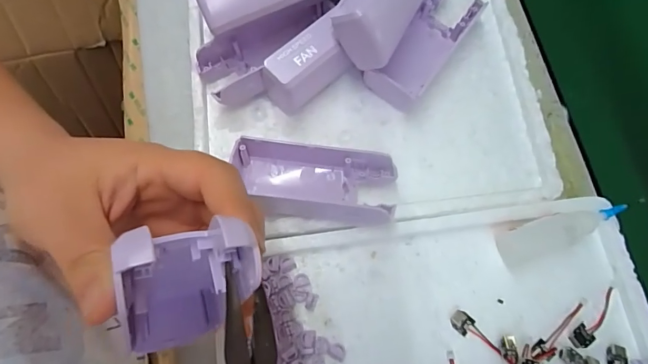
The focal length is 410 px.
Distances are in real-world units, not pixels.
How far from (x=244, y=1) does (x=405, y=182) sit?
16.4 centimetres

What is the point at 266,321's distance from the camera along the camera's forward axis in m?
0.141

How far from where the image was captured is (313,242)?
0.270m

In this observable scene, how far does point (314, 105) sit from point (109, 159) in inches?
6.25

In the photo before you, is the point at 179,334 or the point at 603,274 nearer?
the point at 179,334

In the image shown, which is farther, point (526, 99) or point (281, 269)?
point (526, 99)

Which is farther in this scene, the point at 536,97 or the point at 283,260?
the point at 536,97

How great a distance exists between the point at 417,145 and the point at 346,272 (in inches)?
4.16

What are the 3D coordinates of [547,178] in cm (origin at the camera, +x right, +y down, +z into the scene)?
(15.7, -0.3, 28.7)

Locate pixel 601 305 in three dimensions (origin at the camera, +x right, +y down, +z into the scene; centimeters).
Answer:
(18.2, 8.1, 26.6)

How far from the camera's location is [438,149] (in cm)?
29.7

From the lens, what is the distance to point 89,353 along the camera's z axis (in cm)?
20.4

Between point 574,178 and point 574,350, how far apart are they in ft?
0.410

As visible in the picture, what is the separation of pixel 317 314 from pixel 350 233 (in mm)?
56

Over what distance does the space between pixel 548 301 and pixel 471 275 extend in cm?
5.2

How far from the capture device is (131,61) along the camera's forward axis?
0.329m

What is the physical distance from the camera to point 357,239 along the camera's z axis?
273 millimetres

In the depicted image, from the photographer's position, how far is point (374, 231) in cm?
27.4

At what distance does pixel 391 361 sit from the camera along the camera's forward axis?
0.253 m

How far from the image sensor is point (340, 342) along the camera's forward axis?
0.851 ft

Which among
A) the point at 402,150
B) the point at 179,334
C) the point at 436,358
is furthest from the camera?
the point at 402,150

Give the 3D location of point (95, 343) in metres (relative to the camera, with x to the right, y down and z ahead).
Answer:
(-0.119, 0.084, 0.212)

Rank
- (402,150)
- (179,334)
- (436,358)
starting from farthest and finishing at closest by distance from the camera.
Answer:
(402,150)
(436,358)
(179,334)
